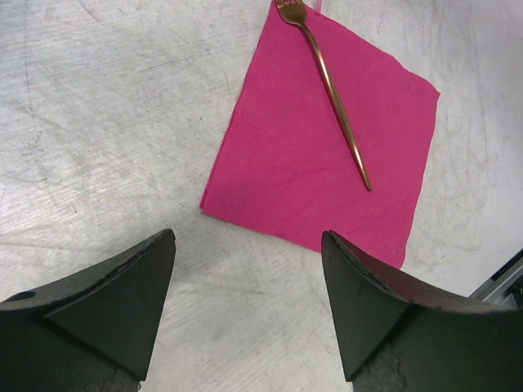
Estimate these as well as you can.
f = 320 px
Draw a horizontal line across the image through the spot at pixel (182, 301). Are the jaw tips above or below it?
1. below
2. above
2
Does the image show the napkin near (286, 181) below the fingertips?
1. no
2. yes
1
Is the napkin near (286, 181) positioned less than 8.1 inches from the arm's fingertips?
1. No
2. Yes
2
